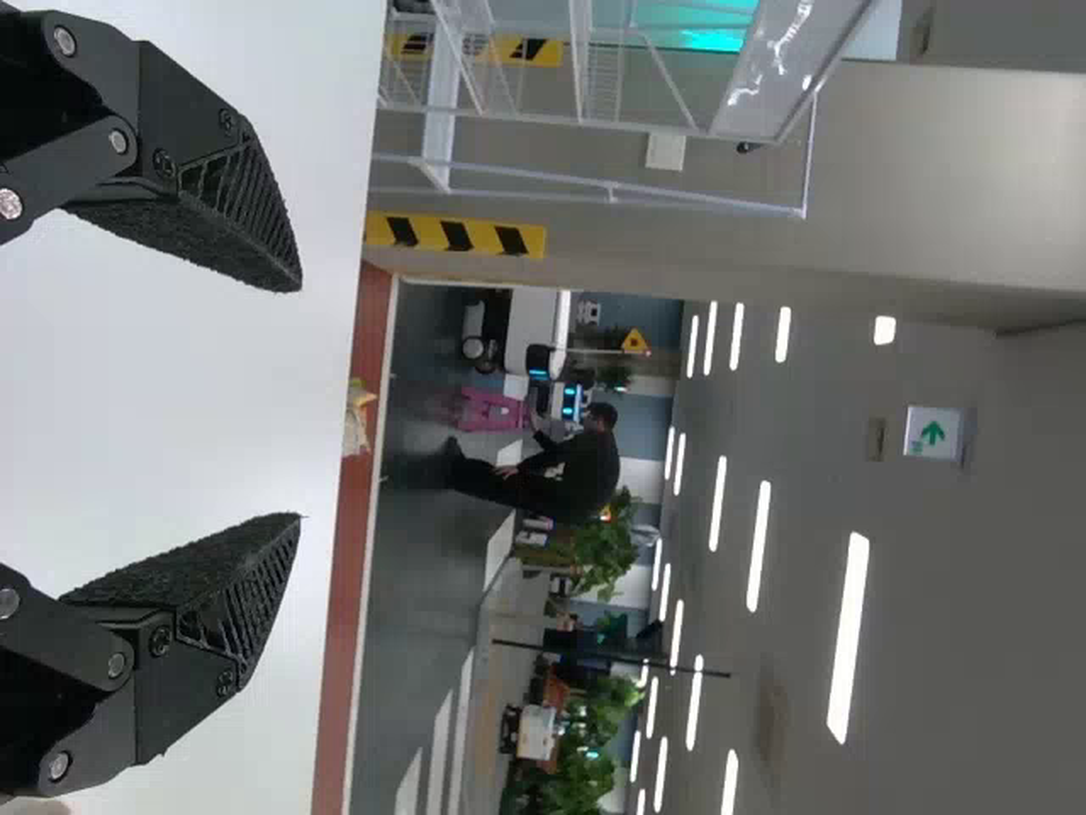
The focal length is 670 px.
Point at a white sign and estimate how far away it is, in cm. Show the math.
Location: (934, 428)
Edges: (906, 430), (961, 435)
Size in pixels = sqrt((961 - 906)^2 + (435 - 430)^2) = 55 px
Actual size ≈ 23.6 cm
Distance from the camera = focal length * actual size / size in pixels = 670 * 23.6 / 55 = 287.5 cm
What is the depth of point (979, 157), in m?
2.055
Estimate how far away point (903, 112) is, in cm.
207.8
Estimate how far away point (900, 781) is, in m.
3.338
